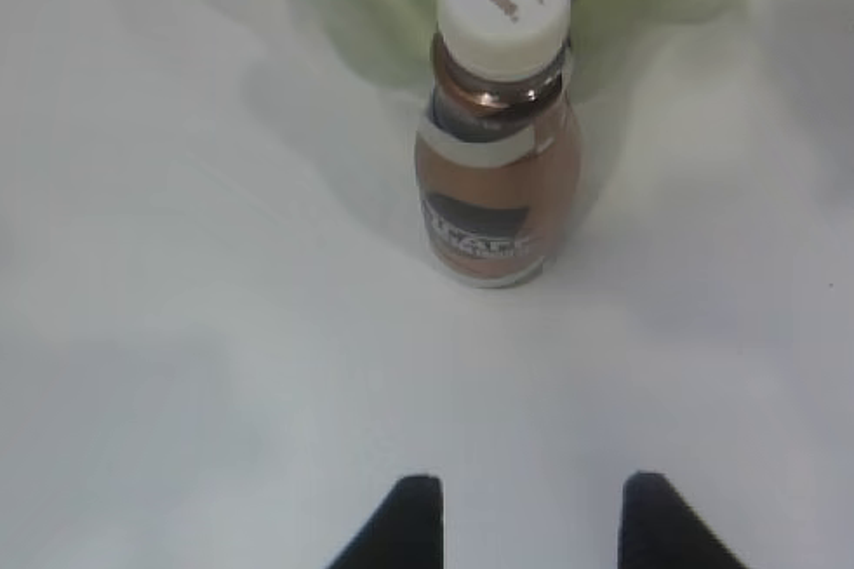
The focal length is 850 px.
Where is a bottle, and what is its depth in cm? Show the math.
Location: (498, 152)
Edges: (428, 108), (571, 108)
Span in the image = 571 - 428 = 143 px
Actual span ~ 4.2 cm
Depth = focal length * actual span / span in the image = 850 * 4.2 / 143 = 25.0 cm
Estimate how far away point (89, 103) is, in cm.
37.3
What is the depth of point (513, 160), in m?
0.254
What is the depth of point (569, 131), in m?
0.267
